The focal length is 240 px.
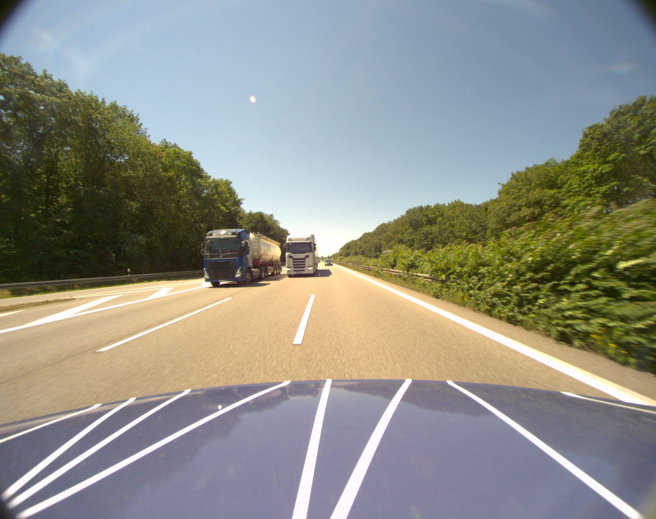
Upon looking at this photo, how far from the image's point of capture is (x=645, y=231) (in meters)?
4.03

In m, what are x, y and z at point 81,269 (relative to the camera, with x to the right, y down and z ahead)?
(-22.71, 0.90, 21.82)

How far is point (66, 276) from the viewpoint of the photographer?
21.2 meters

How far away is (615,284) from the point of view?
12.2ft

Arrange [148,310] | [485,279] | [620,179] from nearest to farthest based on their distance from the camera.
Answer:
[485,279], [148,310], [620,179]

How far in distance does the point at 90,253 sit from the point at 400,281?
94.8 feet

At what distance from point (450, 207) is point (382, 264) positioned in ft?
217

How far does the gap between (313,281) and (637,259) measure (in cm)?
1531

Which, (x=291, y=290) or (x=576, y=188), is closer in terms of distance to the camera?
(x=291, y=290)

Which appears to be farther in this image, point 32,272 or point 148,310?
point 32,272

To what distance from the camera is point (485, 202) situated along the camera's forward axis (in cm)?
7106

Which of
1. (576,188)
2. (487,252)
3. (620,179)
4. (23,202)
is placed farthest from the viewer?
(576,188)

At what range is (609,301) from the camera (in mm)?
3563

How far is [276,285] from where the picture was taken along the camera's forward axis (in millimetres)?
15860

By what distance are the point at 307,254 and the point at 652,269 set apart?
61.3 ft

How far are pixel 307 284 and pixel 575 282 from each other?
1264 cm

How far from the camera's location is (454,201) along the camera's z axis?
77.2 meters

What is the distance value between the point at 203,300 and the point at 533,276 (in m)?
11.4

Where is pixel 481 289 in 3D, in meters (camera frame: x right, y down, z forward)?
(4.24, 0.83, 6.47)

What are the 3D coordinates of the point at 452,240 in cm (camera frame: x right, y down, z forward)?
(3132, -459, 5869)

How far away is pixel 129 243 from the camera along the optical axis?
2401 cm

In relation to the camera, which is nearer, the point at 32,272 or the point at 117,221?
the point at 32,272

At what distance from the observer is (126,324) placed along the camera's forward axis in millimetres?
6671
